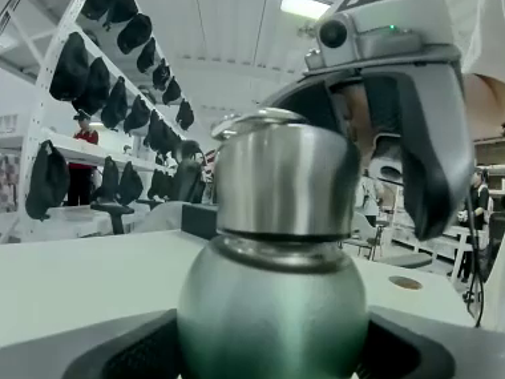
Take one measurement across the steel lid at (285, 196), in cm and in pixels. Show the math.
True span ≈ 3.8 cm
Edge pixels: (285, 123), (285, 237)
Span in the image = 237 - 123 = 114 px
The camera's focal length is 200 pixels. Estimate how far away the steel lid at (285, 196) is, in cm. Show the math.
Distance = focal length · true span / span in the image = 200 · 3.8 / 114 = 6.7 cm
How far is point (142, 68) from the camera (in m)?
0.96
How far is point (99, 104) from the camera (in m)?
0.65
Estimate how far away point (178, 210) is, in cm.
99.9
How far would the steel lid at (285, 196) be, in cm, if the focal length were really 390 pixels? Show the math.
Distance = focal length · true span / span in the image = 390 · 3.8 / 114 = 13.0 cm
